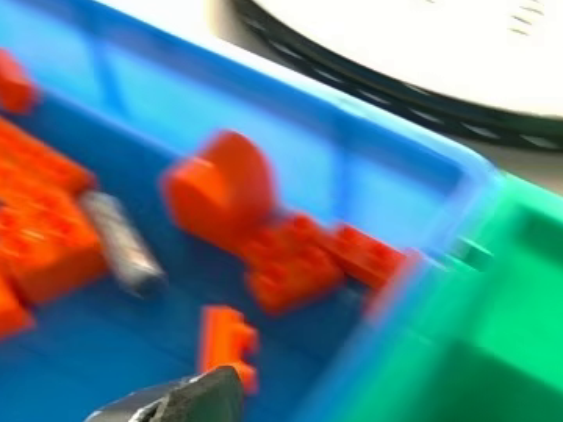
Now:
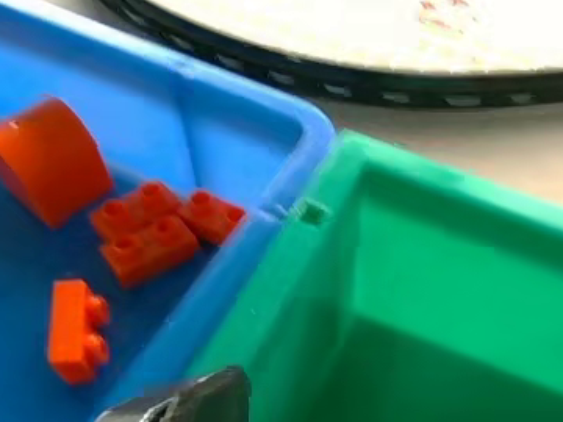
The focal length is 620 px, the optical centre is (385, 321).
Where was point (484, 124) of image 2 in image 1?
out of view
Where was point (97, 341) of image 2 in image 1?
[244, 369]
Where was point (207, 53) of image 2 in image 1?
[350, 87]
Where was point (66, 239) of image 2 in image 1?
[214, 263]
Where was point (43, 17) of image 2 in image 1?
[218, 53]
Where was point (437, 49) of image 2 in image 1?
out of view
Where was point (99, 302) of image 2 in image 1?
[246, 329]
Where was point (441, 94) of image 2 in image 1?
out of view
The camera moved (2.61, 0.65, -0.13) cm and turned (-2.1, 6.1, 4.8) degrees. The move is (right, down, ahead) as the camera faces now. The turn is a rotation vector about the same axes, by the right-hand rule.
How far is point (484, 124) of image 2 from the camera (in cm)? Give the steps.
In image 1: out of view, so can't triangulate
Estimated depth: about 29.4 cm
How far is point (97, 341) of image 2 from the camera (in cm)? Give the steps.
In image 1: (244, 369)
Lens distortion: small
With the camera's turn undone = (244, 369) rotated by (2.1, -6.1, -4.8) degrees = (177, 362)
Shift in x = 177 - 97 = 80 px
Pixels from centre = 177 - 385 = -208 px
Depth = (focal length * move right - pixels from centre * move ahead) / shift = (620 * 2.61 - (-208) * (-0.13)) / 80 = (1618.2 - 27.04) / 80 = 1591.16 / 80 = 19.9 cm
